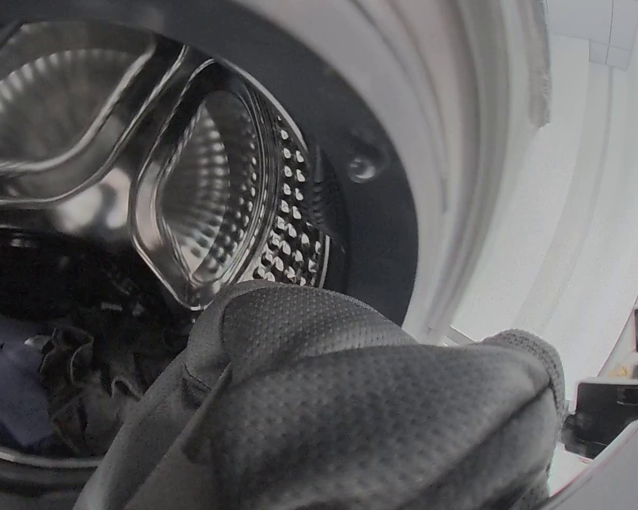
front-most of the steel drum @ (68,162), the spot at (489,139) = The spot at (489,139)
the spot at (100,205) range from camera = 22.7 centimeters
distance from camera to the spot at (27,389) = 12.4 centimeters
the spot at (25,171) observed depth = 16.3 centimeters
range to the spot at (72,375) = 15.2 centimeters
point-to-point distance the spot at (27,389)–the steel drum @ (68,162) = 21.7 centimeters
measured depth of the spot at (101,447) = 15.5 centimeters
